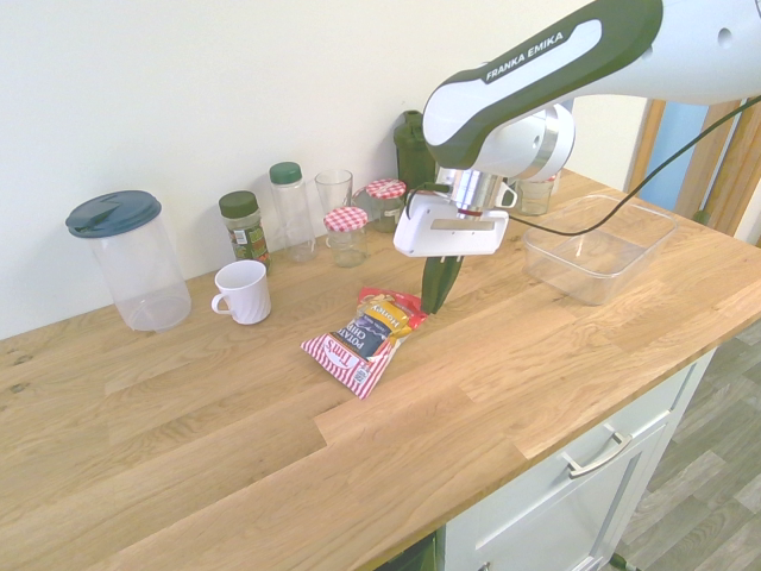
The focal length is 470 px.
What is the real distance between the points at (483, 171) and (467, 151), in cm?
5.2
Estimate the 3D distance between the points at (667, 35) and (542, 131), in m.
0.172
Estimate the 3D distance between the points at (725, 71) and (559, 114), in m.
0.191
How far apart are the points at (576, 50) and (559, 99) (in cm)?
4.0
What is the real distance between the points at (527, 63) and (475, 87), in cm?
6.0
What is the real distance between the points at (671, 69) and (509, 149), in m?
0.170
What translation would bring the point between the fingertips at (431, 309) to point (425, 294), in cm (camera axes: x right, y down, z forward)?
-1.1, -2.4, -2.0
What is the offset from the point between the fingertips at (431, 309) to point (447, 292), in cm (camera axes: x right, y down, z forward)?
2.4, -2.7, -1.2
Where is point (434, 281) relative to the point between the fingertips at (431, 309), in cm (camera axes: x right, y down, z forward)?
0.1, -4.3, -4.2
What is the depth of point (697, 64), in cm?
33.2
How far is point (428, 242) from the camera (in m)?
0.622
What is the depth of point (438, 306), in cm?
71.6
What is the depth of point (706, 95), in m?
0.357
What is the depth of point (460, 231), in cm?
65.4
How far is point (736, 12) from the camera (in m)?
0.305
